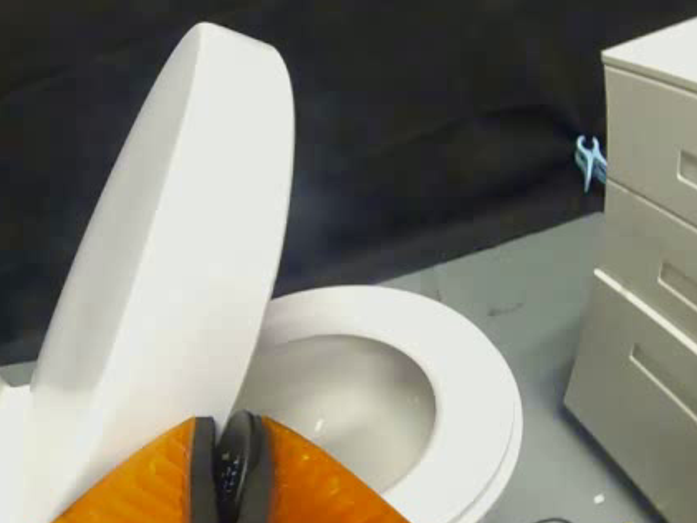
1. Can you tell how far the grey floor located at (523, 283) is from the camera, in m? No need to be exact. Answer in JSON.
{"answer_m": 1.18}
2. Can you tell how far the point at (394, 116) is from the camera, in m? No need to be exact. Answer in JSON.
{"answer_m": 1.11}
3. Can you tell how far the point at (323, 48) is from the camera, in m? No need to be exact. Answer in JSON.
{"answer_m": 0.96}
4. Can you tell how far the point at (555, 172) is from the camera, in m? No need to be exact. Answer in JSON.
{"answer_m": 1.34}
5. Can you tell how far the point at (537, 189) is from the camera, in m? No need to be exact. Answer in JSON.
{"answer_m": 1.36}
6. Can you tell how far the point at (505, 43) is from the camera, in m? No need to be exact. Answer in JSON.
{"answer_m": 1.07}
